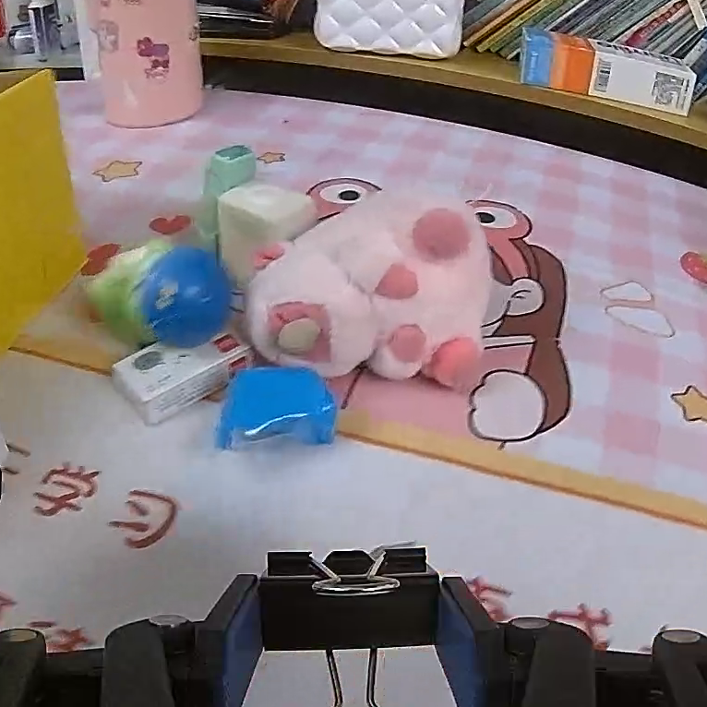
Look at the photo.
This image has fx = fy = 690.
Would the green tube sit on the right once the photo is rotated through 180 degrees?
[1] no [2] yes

2

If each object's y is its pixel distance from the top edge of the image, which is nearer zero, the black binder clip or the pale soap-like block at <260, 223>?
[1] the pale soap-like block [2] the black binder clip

1

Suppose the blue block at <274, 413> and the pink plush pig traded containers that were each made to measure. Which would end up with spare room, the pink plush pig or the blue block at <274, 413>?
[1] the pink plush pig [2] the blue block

2

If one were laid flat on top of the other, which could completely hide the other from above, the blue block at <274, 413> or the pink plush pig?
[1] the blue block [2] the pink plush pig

2

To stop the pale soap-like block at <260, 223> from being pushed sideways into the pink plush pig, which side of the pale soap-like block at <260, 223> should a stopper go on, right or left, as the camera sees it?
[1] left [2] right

2

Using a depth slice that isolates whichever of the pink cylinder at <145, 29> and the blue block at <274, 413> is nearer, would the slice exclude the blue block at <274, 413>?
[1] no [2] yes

1

